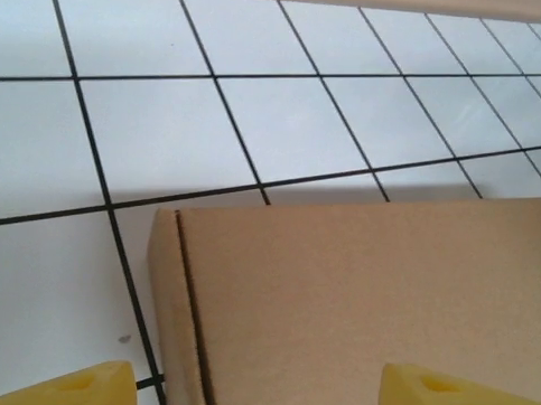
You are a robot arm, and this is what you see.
farther from camera: pixel x=244, y=225 or pixel x=514, y=225?

It's pixel x=514, y=225.

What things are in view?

A brown cardboard box, white tiles with dark grout lines, and two yellow gripper fingers.

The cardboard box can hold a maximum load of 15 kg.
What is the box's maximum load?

15 kg

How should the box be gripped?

Gently, to avoid crushing it

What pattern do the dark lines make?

A grid

Depth estimate for the box at x=365, y=332, please.

20.9 cm or so.

Say the depth of pixel x=158, y=216.

Estimated at 20.7 cm.

Camera-to-pixel x=454, y=197 range?

Maybe 37.0 cm.

